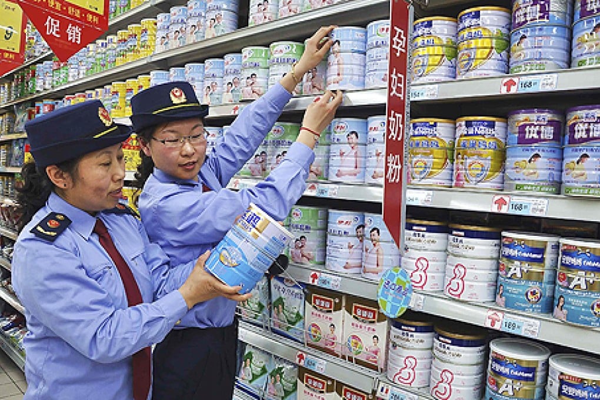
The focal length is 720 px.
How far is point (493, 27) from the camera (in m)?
1.59
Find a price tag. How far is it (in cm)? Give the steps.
Position in the image: (529, 84)
Opposite edges: (500, 87), (557, 81)
Apparent size = √((557 - 500)² + (87 - 81)²) = 57 px
True size ≈ 12.0 cm
Depth = focal length · true size / apparent size = 720 · 12.0 / 57 = 151.6 cm
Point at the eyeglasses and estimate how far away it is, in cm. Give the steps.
Position in the image: (183, 140)
Opposite edges: (153, 140), (206, 137)
Apparent size = √((206 - 153)² + (140 - 137)²) = 53 px
True size ≈ 12.5 cm
Depth = focal length · true size / apparent size = 720 · 12.5 / 53 = 169.8 cm
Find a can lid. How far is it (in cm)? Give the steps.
Position in the image: (519, 349)
Opposite edges: (489, 343), (550, 353)
Apparent size = √((550 - 489)² + (353 - 343)²) = 62 px
True size ≈ 13.4 cm
Depth = focal length · true size / apparent size = 720 · 13.4 / 62 = 155.6 cm
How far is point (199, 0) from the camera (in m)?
2.27
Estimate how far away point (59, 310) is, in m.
1.43
